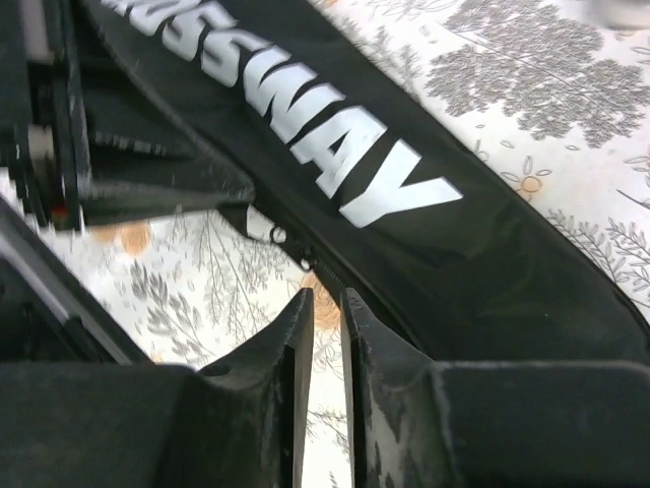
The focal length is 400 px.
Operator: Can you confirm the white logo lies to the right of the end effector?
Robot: No.
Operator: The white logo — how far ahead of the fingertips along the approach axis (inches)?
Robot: Around 5.9 in to go.
